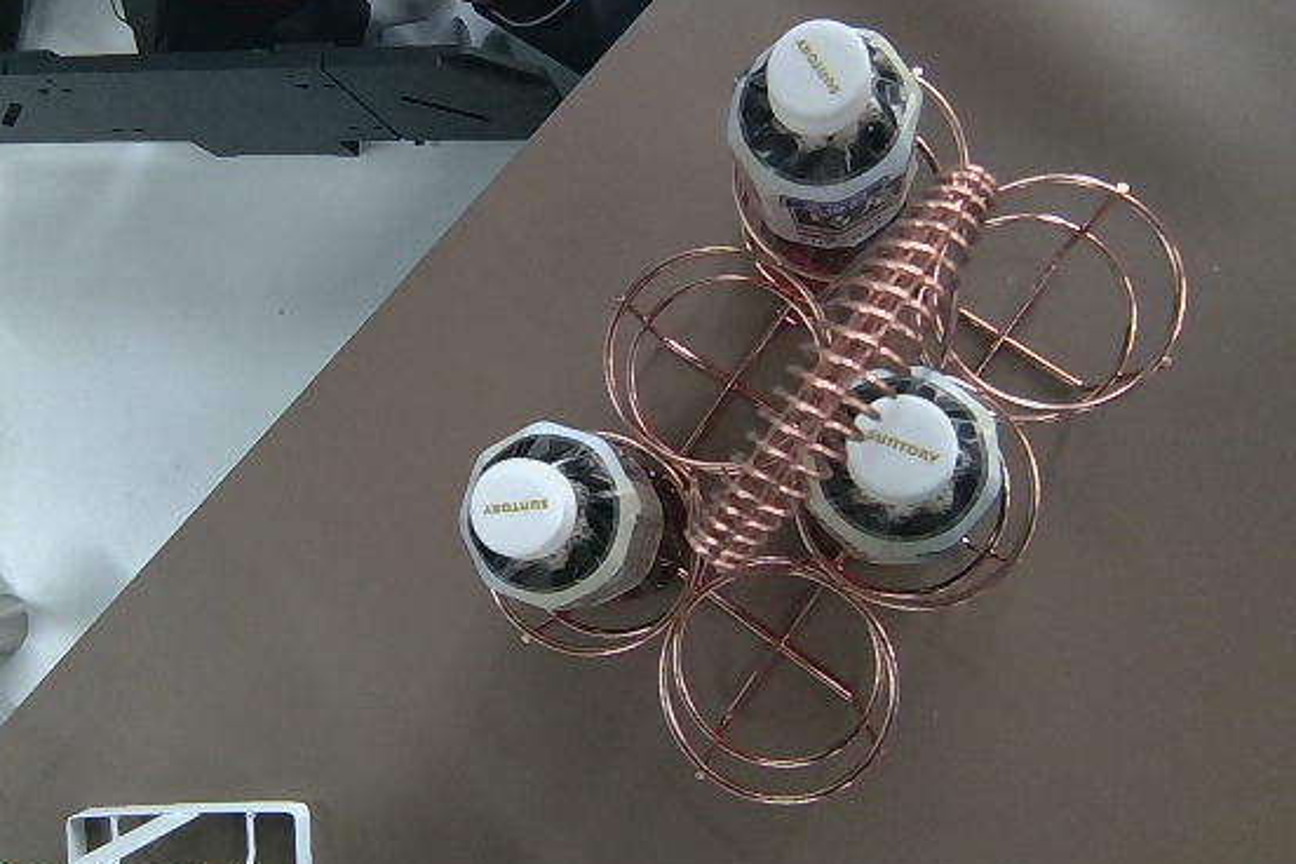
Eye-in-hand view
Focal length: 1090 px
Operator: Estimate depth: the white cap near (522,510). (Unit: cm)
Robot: 32.3
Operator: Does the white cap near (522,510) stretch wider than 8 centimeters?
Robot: No.
